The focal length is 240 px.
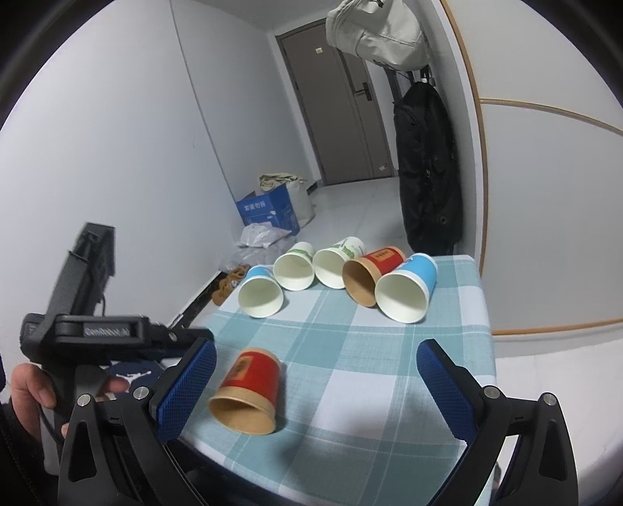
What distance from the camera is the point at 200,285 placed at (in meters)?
1.279

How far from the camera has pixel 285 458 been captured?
0.168 m

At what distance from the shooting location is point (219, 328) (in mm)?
381

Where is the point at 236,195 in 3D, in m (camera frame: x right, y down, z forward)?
(-0.527, -0.404, 1.598)

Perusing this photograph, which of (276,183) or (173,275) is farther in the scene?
(276,183)

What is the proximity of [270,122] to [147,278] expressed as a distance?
173.0cm

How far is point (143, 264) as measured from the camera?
0.969 metres

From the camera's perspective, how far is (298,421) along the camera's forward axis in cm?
20.4

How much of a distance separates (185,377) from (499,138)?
0.484 m

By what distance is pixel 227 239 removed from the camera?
1494mm

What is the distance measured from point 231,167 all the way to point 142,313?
1.114m

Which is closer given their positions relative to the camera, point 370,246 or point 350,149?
point 370,246

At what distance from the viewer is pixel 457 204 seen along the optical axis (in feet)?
1.651

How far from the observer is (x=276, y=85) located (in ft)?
6.841

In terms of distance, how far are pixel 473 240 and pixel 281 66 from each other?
2.766 m

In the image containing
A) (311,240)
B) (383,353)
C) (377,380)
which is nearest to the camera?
(377,380)

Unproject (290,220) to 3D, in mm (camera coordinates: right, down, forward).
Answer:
(-146, -231, 1672)

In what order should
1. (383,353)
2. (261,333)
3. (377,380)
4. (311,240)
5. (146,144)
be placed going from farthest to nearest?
(311,240) → (146,144) → (261,333) → (383,353) → (377,380)

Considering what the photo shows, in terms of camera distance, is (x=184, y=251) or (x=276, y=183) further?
(x=276, y=183)

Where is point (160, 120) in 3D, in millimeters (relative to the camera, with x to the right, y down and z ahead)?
(-848, -761, 1001)

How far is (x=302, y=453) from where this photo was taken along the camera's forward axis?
17.0 cm

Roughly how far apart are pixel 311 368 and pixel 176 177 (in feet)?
4.243

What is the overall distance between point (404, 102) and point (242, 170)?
141.2 centimetres
